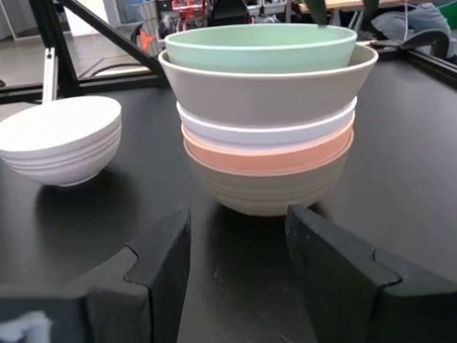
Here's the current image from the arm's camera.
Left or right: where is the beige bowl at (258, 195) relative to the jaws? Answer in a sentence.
Measured against the claw, the beige bowl at (258, 195) lies right.

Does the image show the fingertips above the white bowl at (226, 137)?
No.

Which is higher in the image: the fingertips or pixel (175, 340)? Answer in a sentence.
In the image, the fingertips appear higher than pixel (175, 340).

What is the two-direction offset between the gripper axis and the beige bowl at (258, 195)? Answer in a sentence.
To line the gripper up with the beige bowl at (258, 195) in its own frame, it should move 0.029 m to the right and 0.056 m down.

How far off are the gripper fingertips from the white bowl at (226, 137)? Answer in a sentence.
The separation between the fingertips and the white bowl at (226, 137) measures 0.129 m.

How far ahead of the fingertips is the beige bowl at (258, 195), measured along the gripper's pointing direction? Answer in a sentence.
The beige bowl at (258, 195) lies ahead of the gripper tips, along the gripper axis, by 0.129 m.

